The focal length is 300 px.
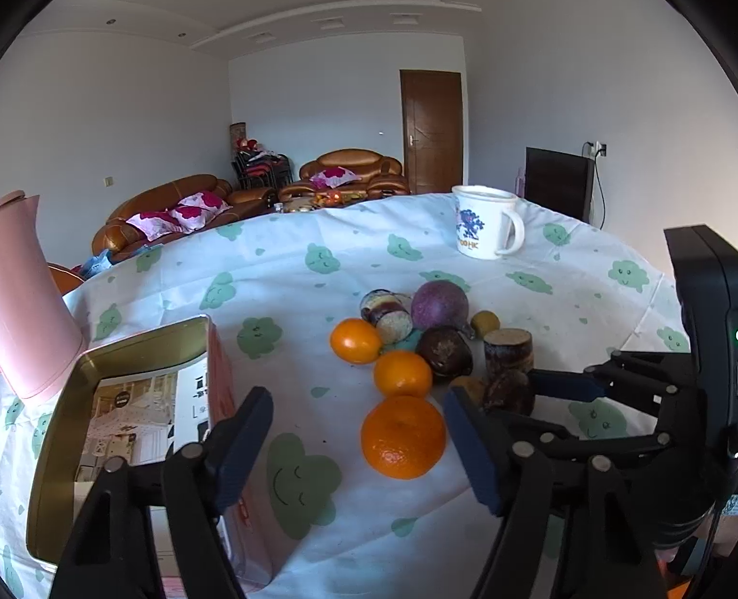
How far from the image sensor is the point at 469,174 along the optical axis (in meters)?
3.79

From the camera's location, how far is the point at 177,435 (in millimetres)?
159

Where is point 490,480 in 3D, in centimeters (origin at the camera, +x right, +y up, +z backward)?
(3.5, -5.1, -6.7)

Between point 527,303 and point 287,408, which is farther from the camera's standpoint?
point 527,303

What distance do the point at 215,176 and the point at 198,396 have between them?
12.612ft

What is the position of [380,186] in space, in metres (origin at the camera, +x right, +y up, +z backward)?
(0.139, 1.306, -3.209)

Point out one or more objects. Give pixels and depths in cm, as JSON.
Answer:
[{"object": "large orange", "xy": [404, 437], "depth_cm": 13.3}, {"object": "open pink tin box", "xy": [140, 395], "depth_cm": 18.7}]

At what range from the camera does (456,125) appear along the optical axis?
3.56m

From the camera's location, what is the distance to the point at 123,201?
1.95 meters

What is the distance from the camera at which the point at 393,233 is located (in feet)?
1.46

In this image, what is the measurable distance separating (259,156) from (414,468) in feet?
13.98

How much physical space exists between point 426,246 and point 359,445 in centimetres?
34.5

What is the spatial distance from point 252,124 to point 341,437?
4.78 metres

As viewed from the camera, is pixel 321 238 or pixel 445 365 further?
pixel 321 238

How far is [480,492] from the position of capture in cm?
7.1

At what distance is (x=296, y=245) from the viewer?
404mm

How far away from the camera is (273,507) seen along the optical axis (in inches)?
4.91

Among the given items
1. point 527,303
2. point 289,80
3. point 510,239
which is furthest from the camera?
point 289,80
